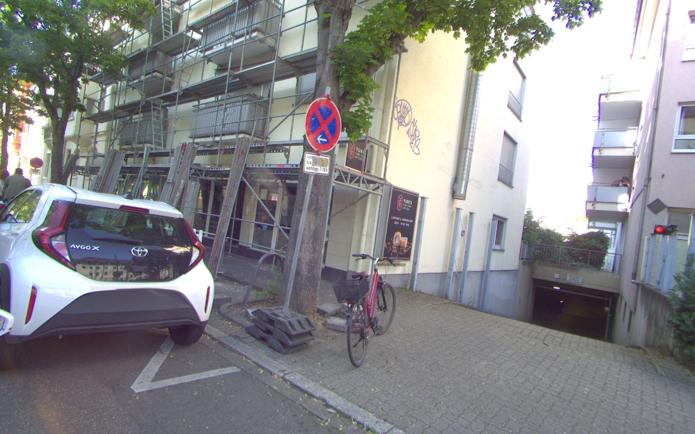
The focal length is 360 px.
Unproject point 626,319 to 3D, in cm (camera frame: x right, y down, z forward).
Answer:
(1138, 368, 1468)

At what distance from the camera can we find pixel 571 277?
19.3m

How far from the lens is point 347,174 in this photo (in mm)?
6833

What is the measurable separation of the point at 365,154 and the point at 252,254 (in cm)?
477

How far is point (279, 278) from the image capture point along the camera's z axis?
26.7 feet

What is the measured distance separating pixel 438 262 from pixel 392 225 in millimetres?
3194

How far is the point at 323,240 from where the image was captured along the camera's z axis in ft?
17.3

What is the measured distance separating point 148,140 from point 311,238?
40.7ft

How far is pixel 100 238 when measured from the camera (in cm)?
312

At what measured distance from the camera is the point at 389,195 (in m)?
7.76

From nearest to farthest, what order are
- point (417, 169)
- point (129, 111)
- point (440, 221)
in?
point (417, 169)
point (440, 221)
point (129, 111)

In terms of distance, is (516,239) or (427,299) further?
(516,239)

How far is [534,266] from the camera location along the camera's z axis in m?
20.3

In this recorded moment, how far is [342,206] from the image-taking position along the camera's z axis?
8.41 meters

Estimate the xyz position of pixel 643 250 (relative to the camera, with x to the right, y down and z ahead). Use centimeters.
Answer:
(902, 70, 1095)

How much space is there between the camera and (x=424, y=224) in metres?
9.11

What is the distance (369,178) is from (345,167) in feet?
1.72

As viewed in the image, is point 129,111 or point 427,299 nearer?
point 427,299

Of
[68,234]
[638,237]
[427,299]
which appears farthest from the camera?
[638,237]

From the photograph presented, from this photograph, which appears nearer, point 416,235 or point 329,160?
point 329,160

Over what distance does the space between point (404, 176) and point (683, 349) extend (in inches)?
221

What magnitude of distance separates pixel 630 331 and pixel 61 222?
15.9 m

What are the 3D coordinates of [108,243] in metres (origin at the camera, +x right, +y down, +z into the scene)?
(-2.08, 0.14, 3.08)
